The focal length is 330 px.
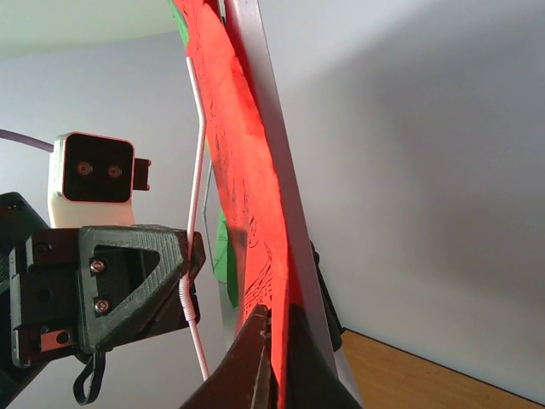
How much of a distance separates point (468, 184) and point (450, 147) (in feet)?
0.226

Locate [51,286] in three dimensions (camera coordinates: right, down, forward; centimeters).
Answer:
(-12.0, 4.5, 17.9)

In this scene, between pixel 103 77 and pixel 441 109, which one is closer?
pixel 441 109

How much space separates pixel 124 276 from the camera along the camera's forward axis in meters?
0.181

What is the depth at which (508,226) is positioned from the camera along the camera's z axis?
52.1 centimetres

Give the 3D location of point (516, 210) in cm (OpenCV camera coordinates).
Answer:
(37.4, 1.2, 50.4)

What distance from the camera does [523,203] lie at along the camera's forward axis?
1.615 feet

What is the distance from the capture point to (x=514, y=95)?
45.6 centimetres

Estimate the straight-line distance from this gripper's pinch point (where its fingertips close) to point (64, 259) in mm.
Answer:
142

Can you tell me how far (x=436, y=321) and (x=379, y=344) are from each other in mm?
217

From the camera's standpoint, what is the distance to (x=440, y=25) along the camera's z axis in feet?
1.628

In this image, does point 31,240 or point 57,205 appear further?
point 57,205

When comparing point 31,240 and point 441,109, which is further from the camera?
point 441,109

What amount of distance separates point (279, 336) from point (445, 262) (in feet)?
2.185

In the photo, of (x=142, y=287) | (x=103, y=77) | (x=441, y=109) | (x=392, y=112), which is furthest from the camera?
(x=103, y=77)

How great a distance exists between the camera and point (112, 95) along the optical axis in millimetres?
746

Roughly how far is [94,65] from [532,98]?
818 millimetres

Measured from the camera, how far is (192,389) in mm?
816

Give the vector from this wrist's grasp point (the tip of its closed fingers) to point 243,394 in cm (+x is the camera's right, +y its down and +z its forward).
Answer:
(-0.6, -0.2, -4.2)

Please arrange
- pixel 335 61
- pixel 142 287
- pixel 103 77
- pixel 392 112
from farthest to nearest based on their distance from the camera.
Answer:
pixel 103 77
pixel 335 61
pixel 392 112
pixel 142 287

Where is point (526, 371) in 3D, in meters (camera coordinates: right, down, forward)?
(0.462, 0.307, 0.599)

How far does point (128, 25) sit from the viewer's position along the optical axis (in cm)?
76.1

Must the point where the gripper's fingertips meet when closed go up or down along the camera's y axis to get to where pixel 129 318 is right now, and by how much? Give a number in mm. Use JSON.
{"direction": "down", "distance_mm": 21}

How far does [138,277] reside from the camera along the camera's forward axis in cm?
19.0

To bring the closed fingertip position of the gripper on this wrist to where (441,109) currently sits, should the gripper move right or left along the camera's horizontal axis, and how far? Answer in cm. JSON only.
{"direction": "right", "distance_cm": 27.7}

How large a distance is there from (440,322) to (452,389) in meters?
0.135

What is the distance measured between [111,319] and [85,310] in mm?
24
